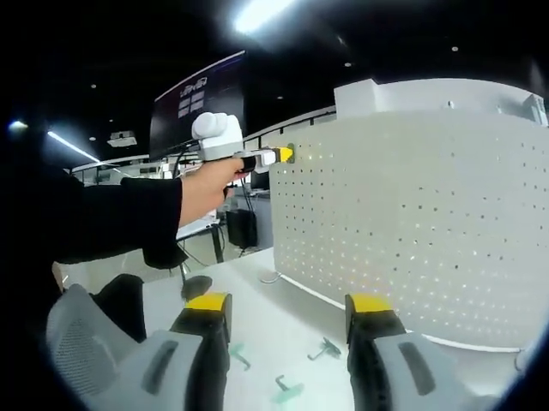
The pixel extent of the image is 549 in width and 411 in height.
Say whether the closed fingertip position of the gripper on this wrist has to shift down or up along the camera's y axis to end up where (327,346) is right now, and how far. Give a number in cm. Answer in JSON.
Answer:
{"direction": "down", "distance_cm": 17.5}

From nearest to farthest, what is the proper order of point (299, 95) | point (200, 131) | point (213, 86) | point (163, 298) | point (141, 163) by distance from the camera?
1. point (200, 131)
2. point (163, 298)
3. point (213, 86)
4. point (299, 95)
5. point (141, 163)

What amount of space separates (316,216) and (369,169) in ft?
0.461

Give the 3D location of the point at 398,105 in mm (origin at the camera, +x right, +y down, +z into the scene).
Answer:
(1669, -1545, 1964)

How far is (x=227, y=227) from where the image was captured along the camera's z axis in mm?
2776

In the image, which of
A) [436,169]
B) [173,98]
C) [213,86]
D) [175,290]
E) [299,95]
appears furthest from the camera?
[299,95]

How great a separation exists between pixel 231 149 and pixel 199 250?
2.766 m

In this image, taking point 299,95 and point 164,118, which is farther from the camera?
point 299,95

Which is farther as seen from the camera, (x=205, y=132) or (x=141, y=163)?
(x=141, y=163)

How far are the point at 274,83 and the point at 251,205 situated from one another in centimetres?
221.7

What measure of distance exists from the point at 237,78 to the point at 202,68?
0.767 feet

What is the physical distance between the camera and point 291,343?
0.820 feet

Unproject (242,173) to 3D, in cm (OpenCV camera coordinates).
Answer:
(-7.6, -6.5, 30.8)

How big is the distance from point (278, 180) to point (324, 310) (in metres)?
0.314

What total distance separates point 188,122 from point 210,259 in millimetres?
2097

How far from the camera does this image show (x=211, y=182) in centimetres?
24.7

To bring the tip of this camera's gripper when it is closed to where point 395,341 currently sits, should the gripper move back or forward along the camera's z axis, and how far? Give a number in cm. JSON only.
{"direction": "back", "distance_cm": 8.2}

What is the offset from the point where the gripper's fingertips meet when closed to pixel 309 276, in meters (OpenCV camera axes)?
(0.044, 0.097, 0.269)

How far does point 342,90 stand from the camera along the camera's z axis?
243.7 cm

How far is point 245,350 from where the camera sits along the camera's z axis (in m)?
0.232

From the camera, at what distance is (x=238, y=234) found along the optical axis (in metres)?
2.615

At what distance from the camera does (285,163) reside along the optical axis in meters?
0.400

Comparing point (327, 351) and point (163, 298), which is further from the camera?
point (163, 298)

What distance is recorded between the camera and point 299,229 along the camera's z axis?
1.308 feet

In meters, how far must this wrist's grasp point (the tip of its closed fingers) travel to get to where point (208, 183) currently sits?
0.193

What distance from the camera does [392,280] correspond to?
0.245 m

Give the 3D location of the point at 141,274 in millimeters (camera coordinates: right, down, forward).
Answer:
(-1941, 868, 1751)
